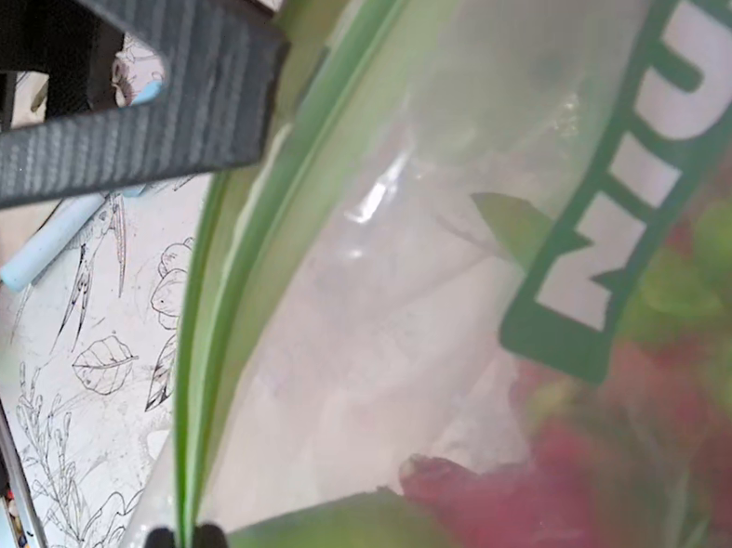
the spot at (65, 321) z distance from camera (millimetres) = 458
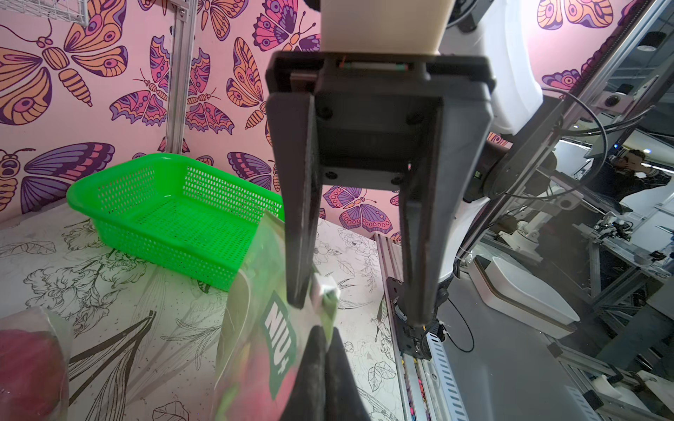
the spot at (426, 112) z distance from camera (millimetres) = 103
